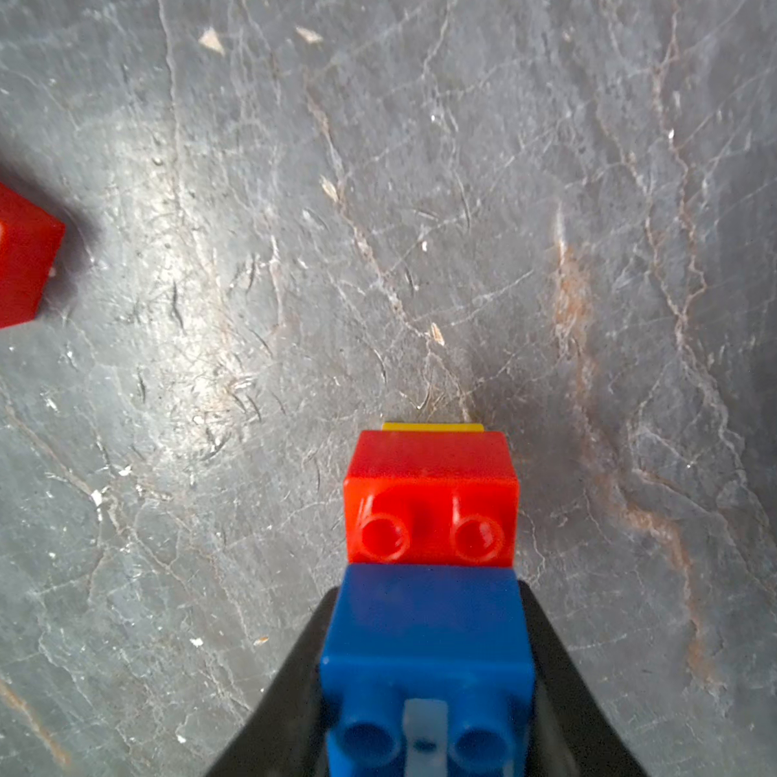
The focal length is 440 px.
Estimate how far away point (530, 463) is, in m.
0.14
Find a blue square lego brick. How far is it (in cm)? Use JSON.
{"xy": [427, 635], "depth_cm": 6.9}
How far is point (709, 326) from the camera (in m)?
0.12
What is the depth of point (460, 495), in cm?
8.1
